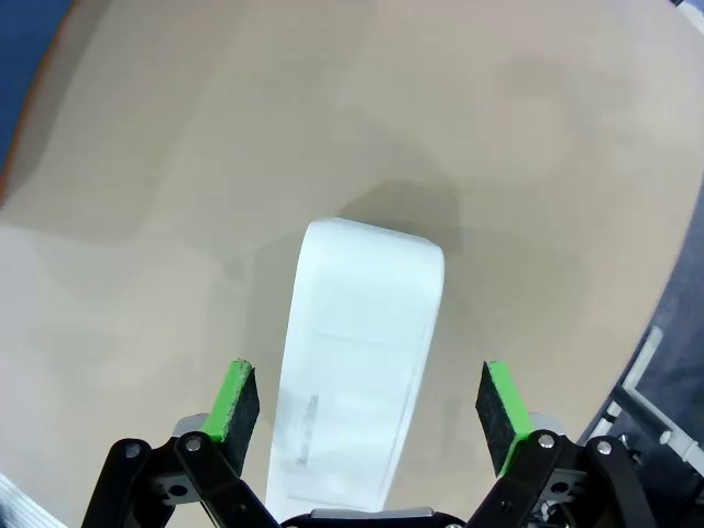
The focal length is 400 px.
1. Estimate the distance from the camera to the point at (15,320). Give it in cm. Leave out the unit.
20.4
2. At what distance from the camera does the point at (39,448) appear? Give it in cm. Leave out the unit.
22.1
3. depth of the point at (209,322)
Give it in cm. Leave out the unit.
19.8
